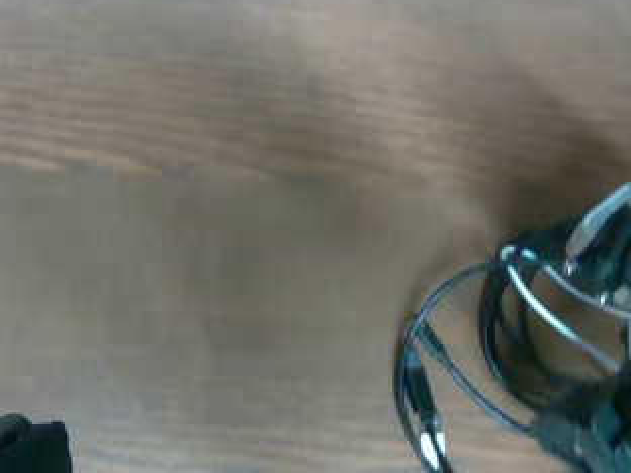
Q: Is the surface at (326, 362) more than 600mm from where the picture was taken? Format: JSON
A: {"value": false}
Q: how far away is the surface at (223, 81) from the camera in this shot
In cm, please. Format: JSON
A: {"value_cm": 46.5}
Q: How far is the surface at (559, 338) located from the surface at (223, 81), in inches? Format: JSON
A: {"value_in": 11.4}
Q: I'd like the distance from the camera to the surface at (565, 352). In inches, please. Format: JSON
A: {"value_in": 16.6}
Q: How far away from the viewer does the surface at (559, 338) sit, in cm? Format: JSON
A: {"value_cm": 42.5}
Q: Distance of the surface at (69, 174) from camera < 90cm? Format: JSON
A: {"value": true}
